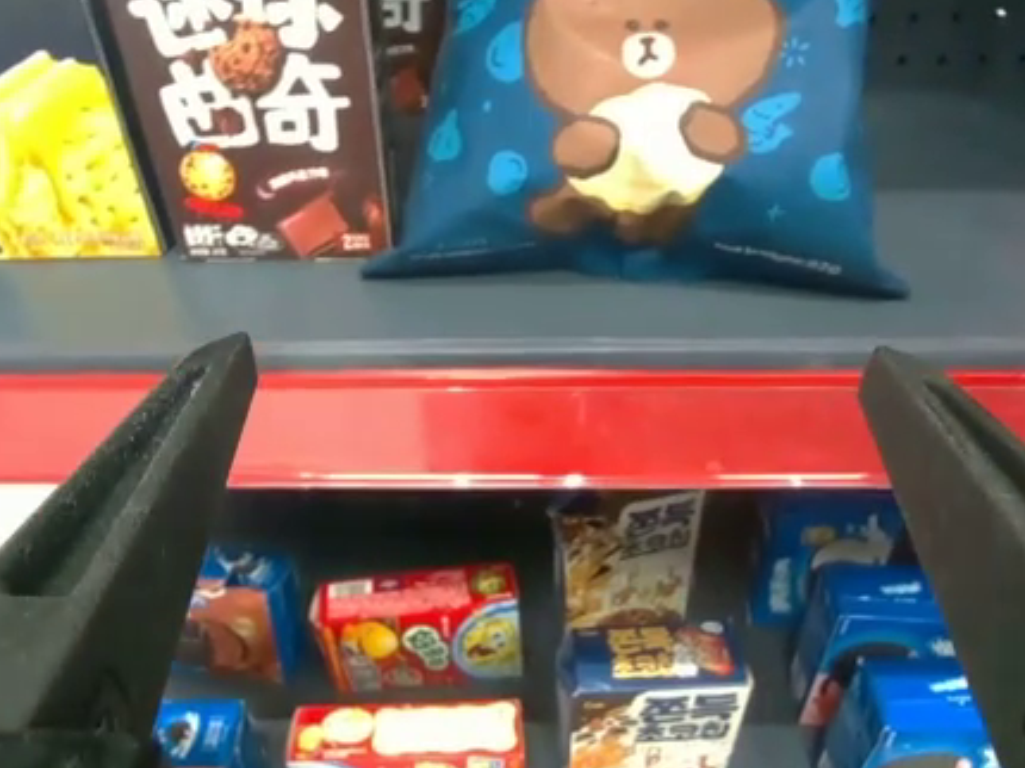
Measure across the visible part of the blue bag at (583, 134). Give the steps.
Actual span ≈ 15.4 cm
Edges: (425, 134), (859, 134)
Span in the image = 859 − 425 = 434 px
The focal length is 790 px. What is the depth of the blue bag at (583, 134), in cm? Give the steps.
Depth = focal length × actual span / span in the image = 790 × 15.4 / 434 = 28.0 cm
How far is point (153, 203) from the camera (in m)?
0.326
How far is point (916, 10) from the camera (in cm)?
46.7
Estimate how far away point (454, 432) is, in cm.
27.6
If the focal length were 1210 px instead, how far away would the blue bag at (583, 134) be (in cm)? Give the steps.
Depth = focal length × actual span / span in the image = 1210 × 15.4 / 434 = 42.9 cm
